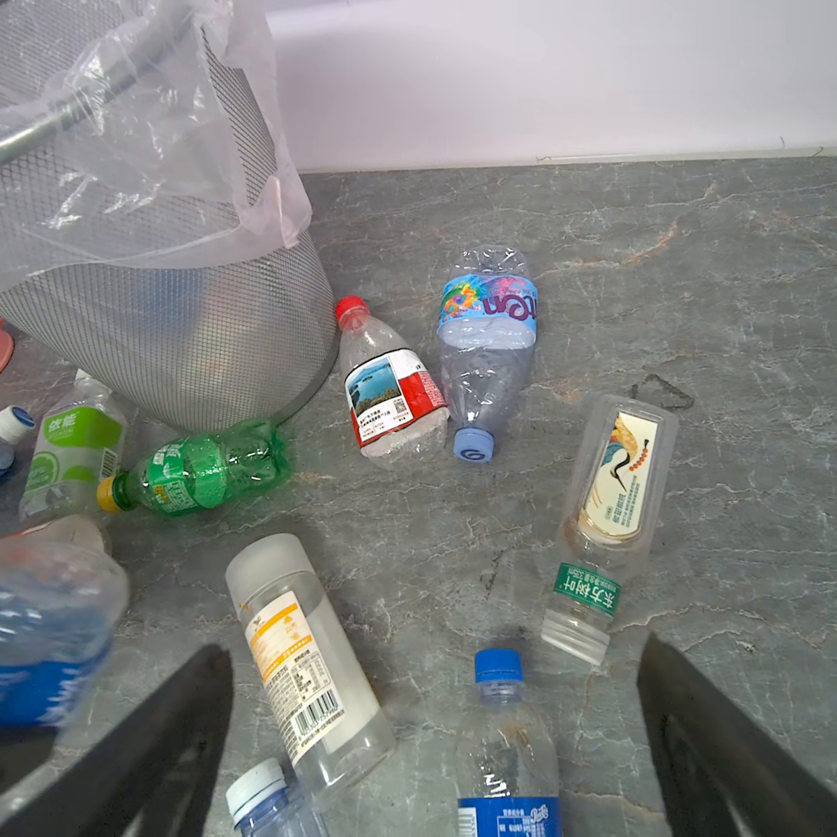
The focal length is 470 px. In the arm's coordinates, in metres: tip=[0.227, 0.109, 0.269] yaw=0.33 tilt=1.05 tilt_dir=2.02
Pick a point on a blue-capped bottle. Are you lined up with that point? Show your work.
Blue-capped bottle: at (505, 732)
Going straight down, the gripper lands at: (505, 714)
Gap right in the image ≈ -0.001 m
Gap up in the image ≈ -0.008 m
Image right, in the arm's axes = (cos(yaw), sin(yaw)) = (cos(0.33), sin(0.33)) = (0.946, 0.324)
Image up, in the arm's axes = (-sin(yaw), cos(yaw)) = (-0.324, 0.946)
Move = gap right · image right + gap up · image up = -0.001 · (0.946, 0.324) + (-0.008) · (-0.324, 0.946) = (0.002, -0.008) m
New position = tip + move = (0.227, 0.109) + (0.002, -0.008) = (0.229, 0.101) m
Distance to move = √(0.002² + (-0.008)²) = 0.008 m
Lined up (within 0.02 m)? 0.008 < 0.02, so yes
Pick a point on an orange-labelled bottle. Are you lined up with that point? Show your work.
Orange-labelled bottle: at (309, 666)
Going straight down, the gripper lands at: (505, 714)
Gap right in the image ≈ -0.118 m
Gap up in the image ≈ 0.022 m
Image right, in the arm's axes = (cos(yaw), sin(yaw)) = (cos(0.33), sin(0.33)) = (0.946, 0.324)
Image up, in the arm's axes = (-sin(yaw), cos(yaw)) = (-0.324, 0.946)
Move = gap right · image right + gap up · image up = -0.118 · (0.946, 0.324) + 0.022 · (-0.324, 0.946) = (-0.119, -0.017) m
New position = tip + move = (0.227, 0.109) + (-0.119, -0.017) = (0.108, 0.092) m
Distance to move = √((-0.119)² + (-0.017)²) = 0.120 m
Lined up (within 0.02 m)? 0.120 ≥ 0.02, so no
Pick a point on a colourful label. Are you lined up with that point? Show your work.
Colourful label: at (487, 340)
Going straight down, the gripper lands at: (505, 714)
Gap right in the image ≈ 0.006 m, ignoring height (the point only appears left of the landing spot because of the viewpoint)
Gap up in the image ≈ 0.254 m
Image right, in the arm's axes = (cos(yaw), sin(yaw)) = (cos(0.33), sin(0.33)) = (0.946, 0.324)
Image up, in the arm's axes = (-sin(yaw), cos(yaw)) = (-0.324, 0.946)
Move = gap right · image right + gap up · image up = 0.006 · (0.946, 0.324) + 0.254 · (-0.324, 0.946) = (-0.077, 0.242) m
New position = tip + move = (0.227, 0.109) + (-0.077, 0.242) = (0.150, 0.351) m
Distance to move = √((-0.077)² + 0.242²) = 0.254 m
Lined up (within 0.02 m)? 0.254 ≥ 0.02, so no
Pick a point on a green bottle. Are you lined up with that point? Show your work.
Green bottle: at (199, 471)
Going straight down, the gripper lands at: (505, 714)
Gap right in the image ≈ -0.231 m
Gap up in the image ≈ 0.154 m
Image right, in the arm's axes = (cos(yaw), sin(yaw)) = (cos(0.33), sin(0.33)) = (0.946, 0.324)
Image up, in the arm's axes = (-sin(yaw), cos(yaw)) = (-0.324, 0.946)
Move = gap right · image right + gap up · image up = -0.231 · (0.946, 0.324) + 0.154 · (-0.324, 0.946) = (-0.268, 0.071) m
New position = tip + move = (0.227, 0.109) + (-0.268, 0.071) = (-0.041, 0.180) m
Distance to move = √((-0.268)² + 0.071²) = 0.277 m
Lined up (within 0.02 m)? 0.277 ≥ 0.02, so no
